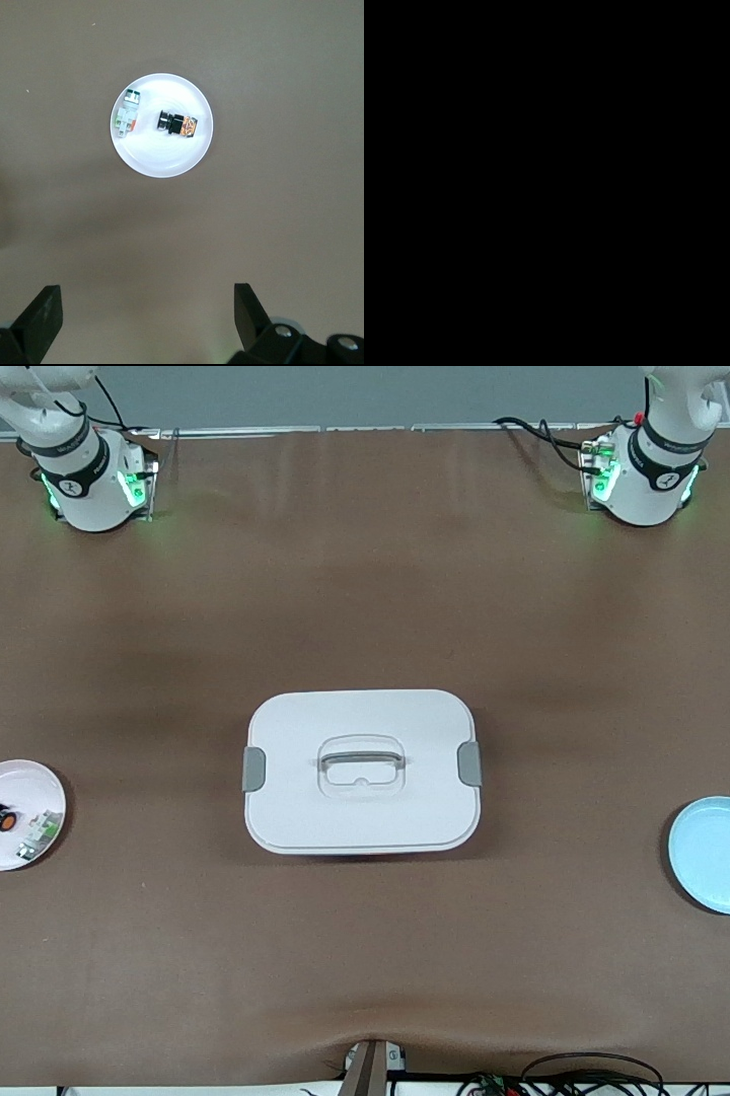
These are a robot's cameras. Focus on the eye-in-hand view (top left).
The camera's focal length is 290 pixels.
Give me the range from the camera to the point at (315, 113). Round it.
It's 55 cm away.
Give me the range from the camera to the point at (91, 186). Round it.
It's 56 cm away.
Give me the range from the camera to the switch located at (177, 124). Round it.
It's 51 cm away.
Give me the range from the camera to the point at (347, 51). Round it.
It's 53 cm away.
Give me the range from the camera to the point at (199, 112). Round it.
It's 53 cm away.
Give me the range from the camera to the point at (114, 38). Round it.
It's 51 cm away.
